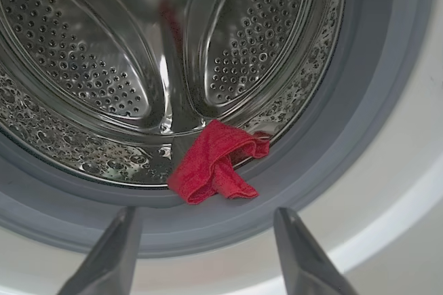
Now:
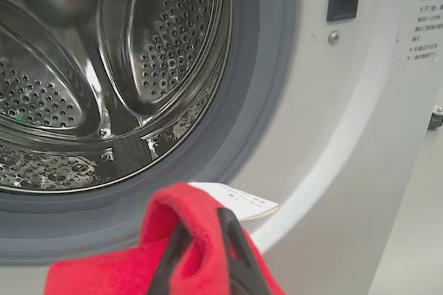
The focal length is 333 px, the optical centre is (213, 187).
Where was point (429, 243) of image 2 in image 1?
out of view
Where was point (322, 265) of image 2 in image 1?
out of view
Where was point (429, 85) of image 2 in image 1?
out of view
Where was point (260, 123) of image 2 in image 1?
[350, 155]
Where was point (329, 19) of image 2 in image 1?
out of view
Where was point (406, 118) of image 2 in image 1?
out of view
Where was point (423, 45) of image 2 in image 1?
out of view
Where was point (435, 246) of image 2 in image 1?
out of view
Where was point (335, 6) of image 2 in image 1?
out of view
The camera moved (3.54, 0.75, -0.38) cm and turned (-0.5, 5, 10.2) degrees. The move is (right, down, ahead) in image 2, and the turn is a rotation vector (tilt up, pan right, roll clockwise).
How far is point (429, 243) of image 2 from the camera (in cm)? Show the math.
Match in image 1: out of view, so can't triangulate
Depth by eye ≈ 64.6 cm
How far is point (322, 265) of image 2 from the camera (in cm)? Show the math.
Match in image 1: out of view, so can't triangulate
Depth by eye ≈ 35.9 cm
